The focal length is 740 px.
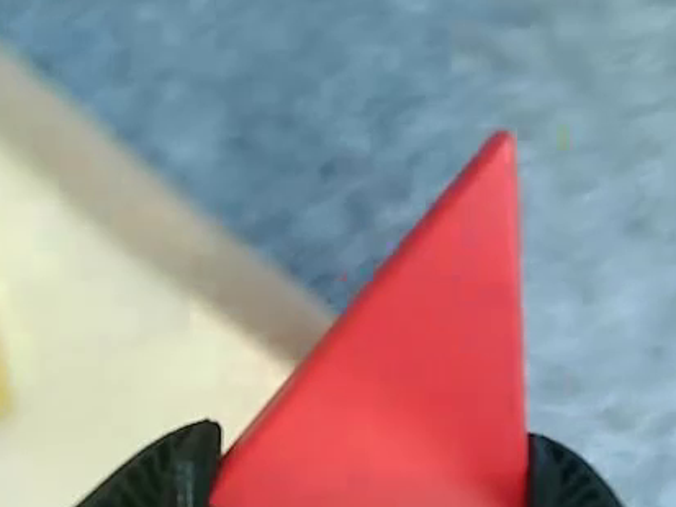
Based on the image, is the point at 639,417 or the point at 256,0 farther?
the point at 639,417

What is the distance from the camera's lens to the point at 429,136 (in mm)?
128

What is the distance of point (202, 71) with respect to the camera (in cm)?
12.3

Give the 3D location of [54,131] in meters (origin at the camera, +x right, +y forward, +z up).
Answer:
(-0.044, 0.116, 0.019)

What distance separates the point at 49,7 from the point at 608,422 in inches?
5.07

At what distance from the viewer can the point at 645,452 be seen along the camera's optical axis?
154mm

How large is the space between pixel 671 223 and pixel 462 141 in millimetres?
41

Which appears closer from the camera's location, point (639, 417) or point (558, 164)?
point (558, 164)

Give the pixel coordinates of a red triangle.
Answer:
(401,439)

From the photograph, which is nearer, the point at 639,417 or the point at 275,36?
the point at 275,36

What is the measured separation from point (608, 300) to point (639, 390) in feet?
0.07

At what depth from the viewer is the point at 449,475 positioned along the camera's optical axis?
0.11 meters

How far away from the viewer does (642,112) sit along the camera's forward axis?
0.415 feet

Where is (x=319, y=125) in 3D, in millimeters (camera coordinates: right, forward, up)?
(-3, 127, 22)

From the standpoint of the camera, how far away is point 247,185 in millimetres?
131

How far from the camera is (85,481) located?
0.16 meters

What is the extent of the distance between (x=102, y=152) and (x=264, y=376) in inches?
2.10

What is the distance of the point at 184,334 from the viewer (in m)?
0.14
